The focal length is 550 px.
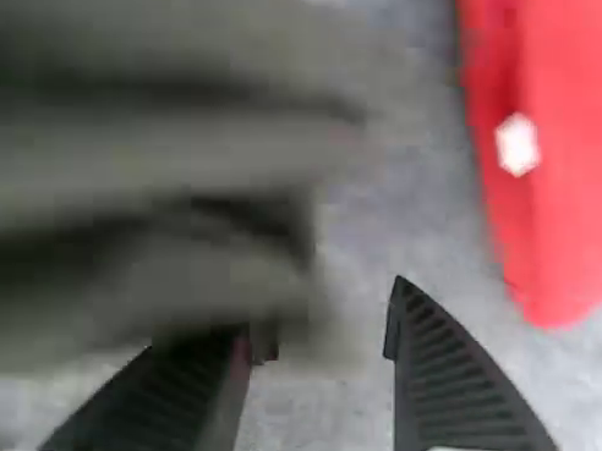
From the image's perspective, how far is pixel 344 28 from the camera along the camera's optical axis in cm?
20.2

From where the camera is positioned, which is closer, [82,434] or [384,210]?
[82,434]

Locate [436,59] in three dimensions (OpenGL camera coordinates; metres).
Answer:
(0.052, 0.064, -0.208)

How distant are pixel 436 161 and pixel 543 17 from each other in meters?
0.065

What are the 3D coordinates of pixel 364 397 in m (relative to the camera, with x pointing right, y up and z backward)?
(0.027, -0.073, -0.237)

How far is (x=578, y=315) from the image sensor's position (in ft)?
0.706

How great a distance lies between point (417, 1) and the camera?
203 millimetres

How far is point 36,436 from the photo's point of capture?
226 millimetres

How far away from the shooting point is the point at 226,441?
10.7cm

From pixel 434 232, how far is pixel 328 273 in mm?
47

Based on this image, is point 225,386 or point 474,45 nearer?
point 225,386

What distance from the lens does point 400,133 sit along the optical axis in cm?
21.3

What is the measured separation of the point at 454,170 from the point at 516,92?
4.4cm

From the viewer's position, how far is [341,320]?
22.8cm

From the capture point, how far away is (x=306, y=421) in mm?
237

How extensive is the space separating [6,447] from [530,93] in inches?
9.35

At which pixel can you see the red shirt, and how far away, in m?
[579, 93], 0.183 m

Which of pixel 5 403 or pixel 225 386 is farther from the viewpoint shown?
pixel 5 403
